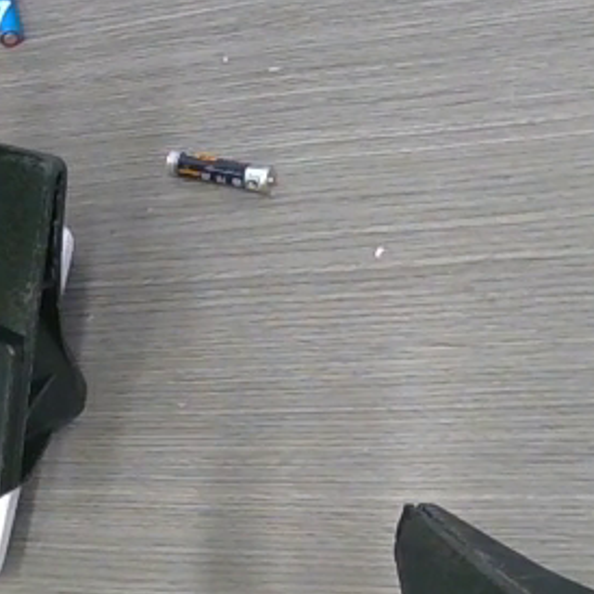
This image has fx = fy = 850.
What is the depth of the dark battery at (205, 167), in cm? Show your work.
Physical size ≈ 4.4 cm
Edges: (166, 160), (275, 181)
Size in the image = √((275 - 166)² + (181 - 160)²) = 111 px
Depth = focal length × physical size / size in the image = 850 × 4.4 / 111 = 33.7 cm
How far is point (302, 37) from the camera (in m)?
0.34
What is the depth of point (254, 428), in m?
0.31
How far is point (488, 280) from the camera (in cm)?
29.6
